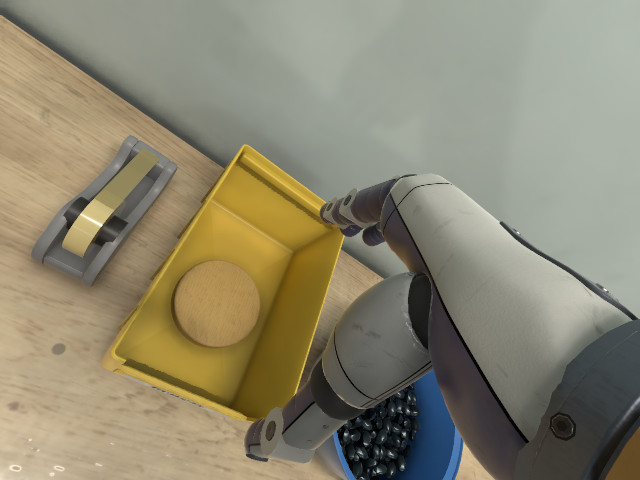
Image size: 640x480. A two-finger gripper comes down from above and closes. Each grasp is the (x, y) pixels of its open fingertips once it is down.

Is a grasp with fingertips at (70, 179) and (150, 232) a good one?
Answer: Yes

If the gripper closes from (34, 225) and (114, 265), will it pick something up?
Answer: No

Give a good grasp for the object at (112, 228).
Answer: [[74, 180], [149, 223]]

